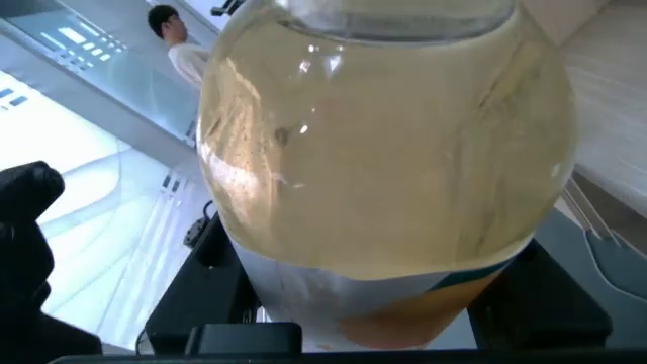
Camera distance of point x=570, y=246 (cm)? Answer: About 103.0cm
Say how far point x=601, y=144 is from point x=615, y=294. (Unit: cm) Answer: About 65.1cm
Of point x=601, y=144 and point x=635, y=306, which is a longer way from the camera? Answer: Point x=635, y=306
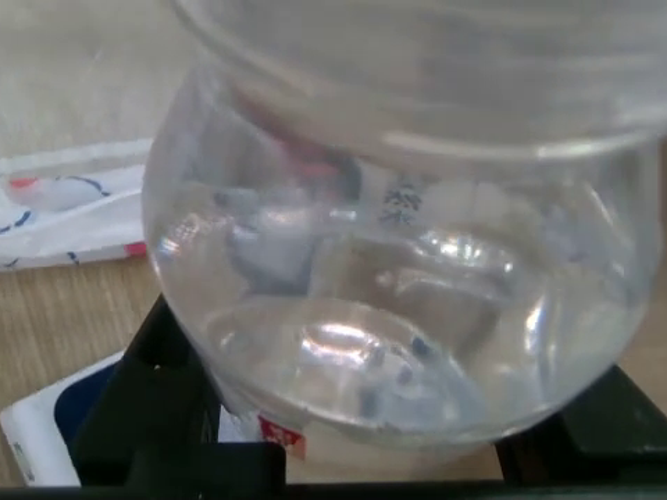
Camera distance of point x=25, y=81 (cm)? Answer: About 26.2cm
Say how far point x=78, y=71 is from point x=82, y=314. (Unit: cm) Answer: About 16.3cm
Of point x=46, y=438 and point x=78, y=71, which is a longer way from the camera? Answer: Point x=78, y=71
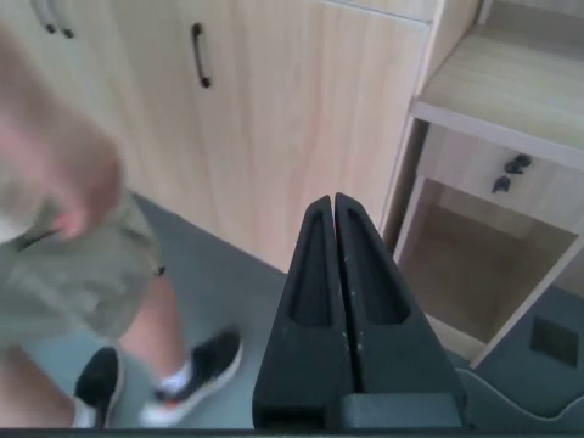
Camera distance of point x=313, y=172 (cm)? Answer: About 77.9cm
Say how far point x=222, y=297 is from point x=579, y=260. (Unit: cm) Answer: About 91.5cm
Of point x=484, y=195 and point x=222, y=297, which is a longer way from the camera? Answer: Point x=222, y=297
